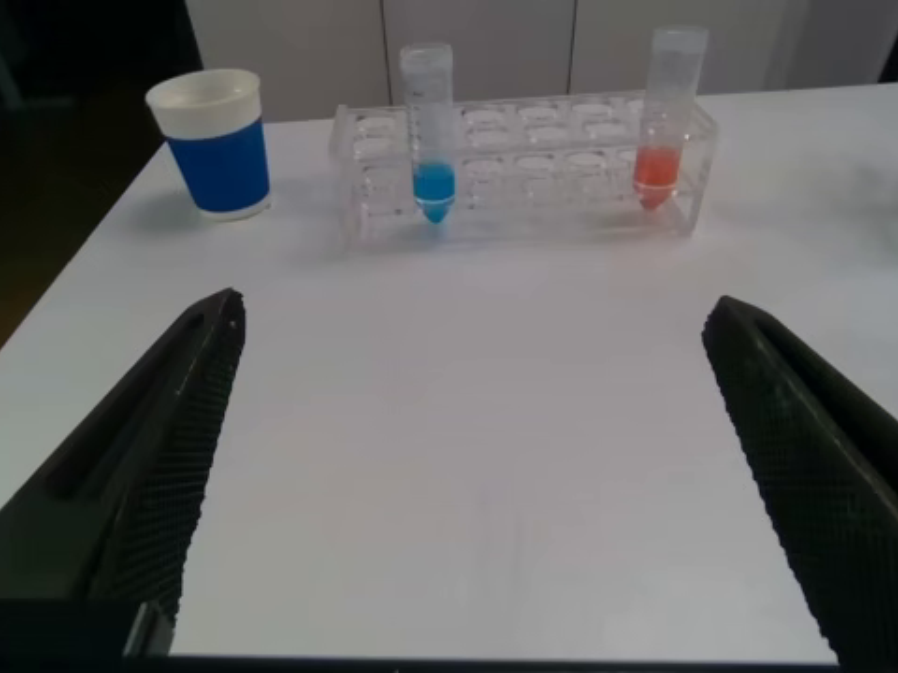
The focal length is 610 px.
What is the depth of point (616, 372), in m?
0.317
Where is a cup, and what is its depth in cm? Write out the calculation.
Position in the image: (234, 184)
Edge pixels: (201, 72), (215, 219)
Size in the image = √((215 − 201)² + (219 − 72)²) = 148 px
True size ≈ 10.7 cm
Depth = focal length × true size ÷ size in the image = 610 × 10.7 ÷ 148 = 44.1 cm
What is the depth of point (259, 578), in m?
0.244
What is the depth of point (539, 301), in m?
0.364
